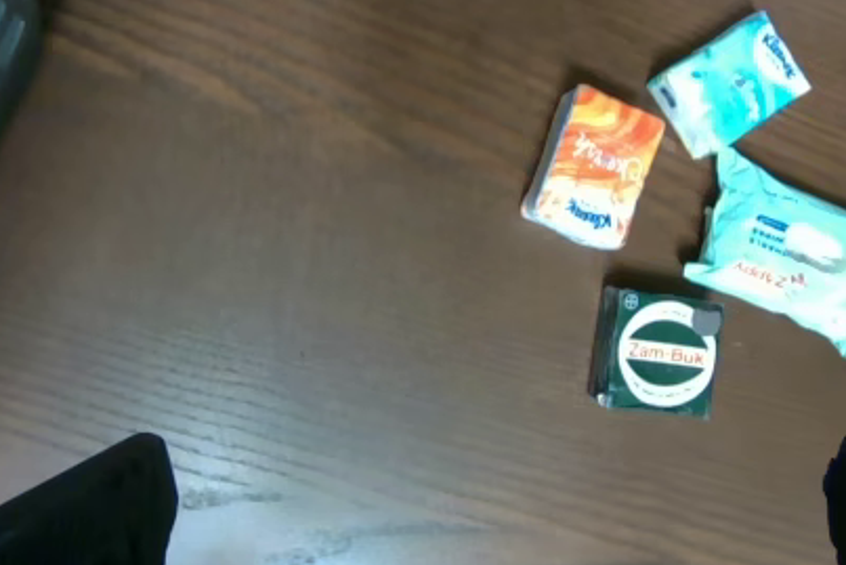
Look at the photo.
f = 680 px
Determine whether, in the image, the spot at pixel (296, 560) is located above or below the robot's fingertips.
Below.

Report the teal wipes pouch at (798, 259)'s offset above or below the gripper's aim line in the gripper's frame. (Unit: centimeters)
10.4 centimeters down.

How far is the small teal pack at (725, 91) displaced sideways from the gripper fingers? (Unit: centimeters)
12.4 centimeters to the right.

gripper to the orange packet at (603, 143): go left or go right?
Right.

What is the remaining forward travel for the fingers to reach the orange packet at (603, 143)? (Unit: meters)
Approx. 0.265 meters.

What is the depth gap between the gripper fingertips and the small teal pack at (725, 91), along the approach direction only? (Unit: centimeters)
Approx. 29.3 centimeters.

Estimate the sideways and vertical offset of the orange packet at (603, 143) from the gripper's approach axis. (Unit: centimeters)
5.6 centimeters to the right, then 4.1 centimeters down.

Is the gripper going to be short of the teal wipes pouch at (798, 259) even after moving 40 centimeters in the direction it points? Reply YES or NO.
NO.

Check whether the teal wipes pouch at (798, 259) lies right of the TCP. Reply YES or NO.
YES.

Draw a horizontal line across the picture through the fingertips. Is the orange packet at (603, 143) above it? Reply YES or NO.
YES.

